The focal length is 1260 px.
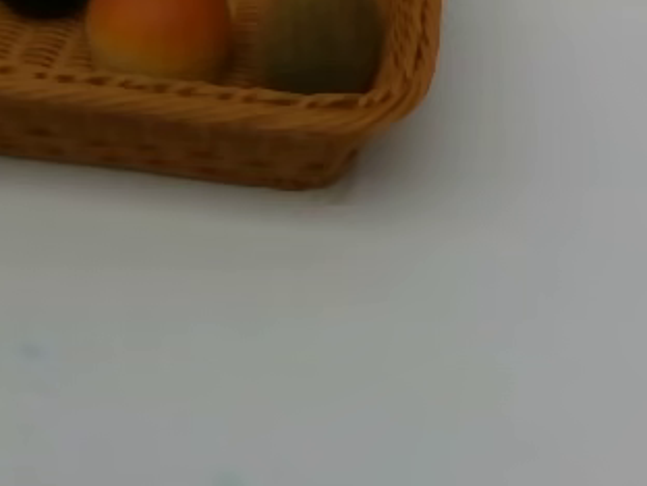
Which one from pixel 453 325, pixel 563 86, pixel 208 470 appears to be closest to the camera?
pixel 208 470

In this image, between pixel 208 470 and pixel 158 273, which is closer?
pixel 208 470

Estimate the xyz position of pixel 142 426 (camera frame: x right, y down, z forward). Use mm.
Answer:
(-66, 68, 459)

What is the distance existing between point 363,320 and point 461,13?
0.718ft

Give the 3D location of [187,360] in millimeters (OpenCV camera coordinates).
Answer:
(-52, 45, 483)

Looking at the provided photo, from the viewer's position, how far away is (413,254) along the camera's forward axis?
532 millimetres

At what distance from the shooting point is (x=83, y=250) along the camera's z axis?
52.2cm

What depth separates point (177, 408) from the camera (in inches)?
18.36

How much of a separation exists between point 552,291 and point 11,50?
0.928ft

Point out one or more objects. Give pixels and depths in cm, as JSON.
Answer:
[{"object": "orange basket", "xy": [48, 125], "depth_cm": 53.0}]

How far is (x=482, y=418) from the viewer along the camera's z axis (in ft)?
1.552

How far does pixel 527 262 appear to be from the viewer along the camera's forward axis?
0.532 metres

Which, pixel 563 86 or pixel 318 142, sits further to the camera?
pixel 563 86

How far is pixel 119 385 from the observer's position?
0.472 metres

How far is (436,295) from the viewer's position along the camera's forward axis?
1.693ft

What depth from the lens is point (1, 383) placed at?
469 mm

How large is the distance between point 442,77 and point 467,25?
45 millimetres

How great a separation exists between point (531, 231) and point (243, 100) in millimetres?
136
